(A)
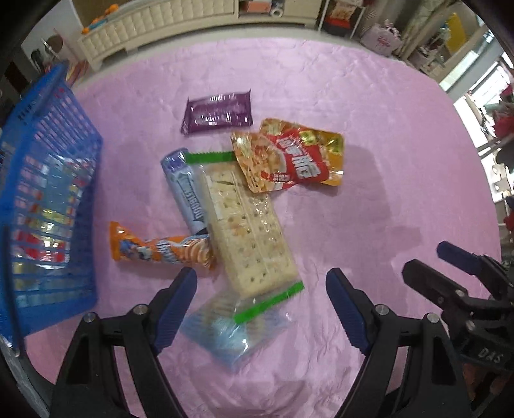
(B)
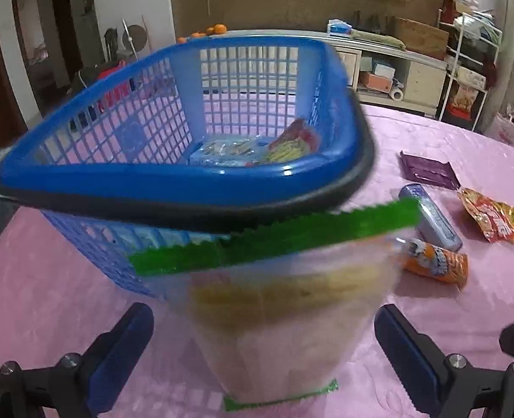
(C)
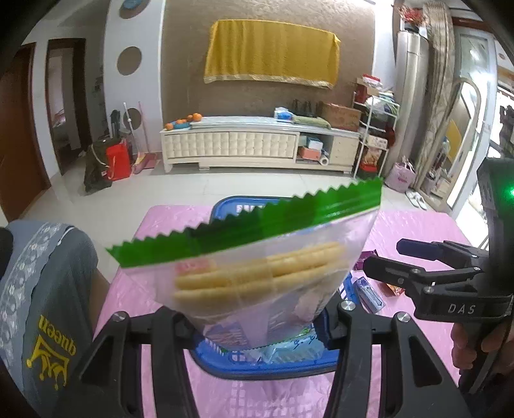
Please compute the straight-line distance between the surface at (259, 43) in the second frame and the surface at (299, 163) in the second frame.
9.2 inches.

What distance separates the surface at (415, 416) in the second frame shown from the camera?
3.8 inches.

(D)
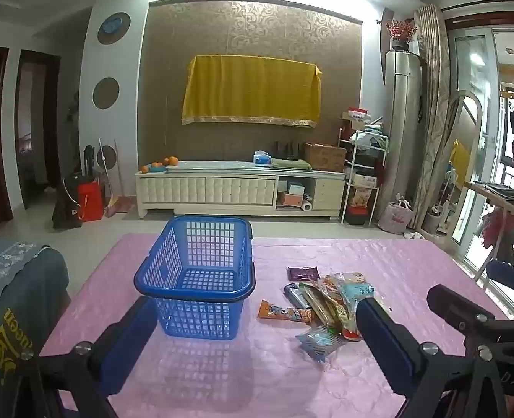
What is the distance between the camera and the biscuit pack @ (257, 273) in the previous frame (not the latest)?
2.0 inches.

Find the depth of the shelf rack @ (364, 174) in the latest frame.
66.9 inches.

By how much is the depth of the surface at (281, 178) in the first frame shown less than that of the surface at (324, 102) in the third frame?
51.1 inches.

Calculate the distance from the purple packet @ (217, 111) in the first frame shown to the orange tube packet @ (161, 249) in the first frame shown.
5.2 inches.

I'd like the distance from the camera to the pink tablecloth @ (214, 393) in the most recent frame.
9.4 inches.

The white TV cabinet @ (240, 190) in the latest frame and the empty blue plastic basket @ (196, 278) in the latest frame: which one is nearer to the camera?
The empty blue plastic basket.

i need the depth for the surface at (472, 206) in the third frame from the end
8.1 inches.

